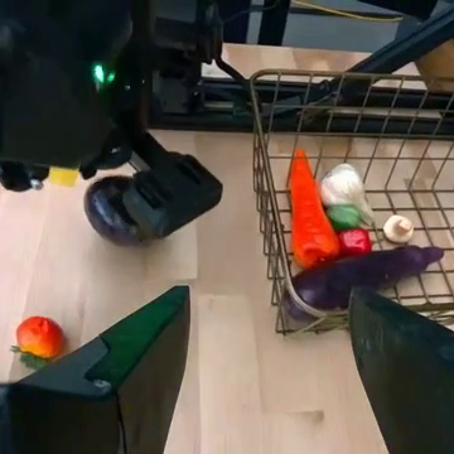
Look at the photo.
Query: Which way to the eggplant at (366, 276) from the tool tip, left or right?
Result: Right
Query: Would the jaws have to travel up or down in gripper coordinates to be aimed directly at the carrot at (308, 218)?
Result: Down
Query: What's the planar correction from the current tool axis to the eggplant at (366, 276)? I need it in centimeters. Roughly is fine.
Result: Right by 10 centimeters, then down by 10 centimeters
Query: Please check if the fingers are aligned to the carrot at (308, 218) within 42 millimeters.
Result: No
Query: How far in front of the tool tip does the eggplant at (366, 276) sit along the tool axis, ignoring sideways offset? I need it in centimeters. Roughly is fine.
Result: 22 centimeters
